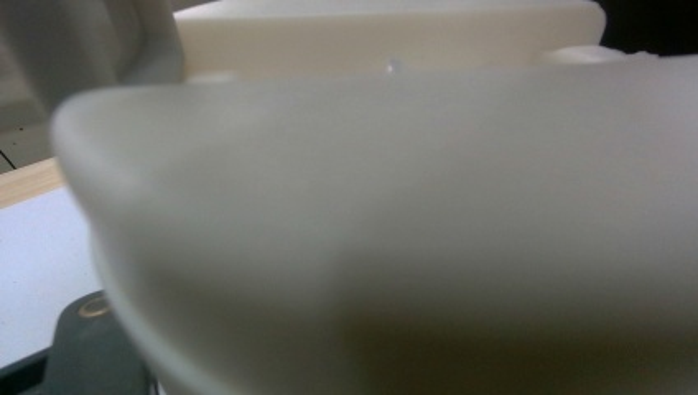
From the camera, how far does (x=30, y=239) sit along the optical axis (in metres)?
0.185

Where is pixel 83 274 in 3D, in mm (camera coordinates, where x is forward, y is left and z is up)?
(165, 123, -36)

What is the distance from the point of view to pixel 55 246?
181 millimetres

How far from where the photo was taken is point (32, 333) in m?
0.141

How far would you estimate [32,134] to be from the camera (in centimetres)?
104.1

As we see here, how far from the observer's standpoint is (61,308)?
149mm

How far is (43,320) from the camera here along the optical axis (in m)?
0.146

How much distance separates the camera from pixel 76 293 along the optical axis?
0.156 meters

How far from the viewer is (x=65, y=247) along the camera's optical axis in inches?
7.08

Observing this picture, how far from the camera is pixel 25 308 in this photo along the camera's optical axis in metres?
0.151
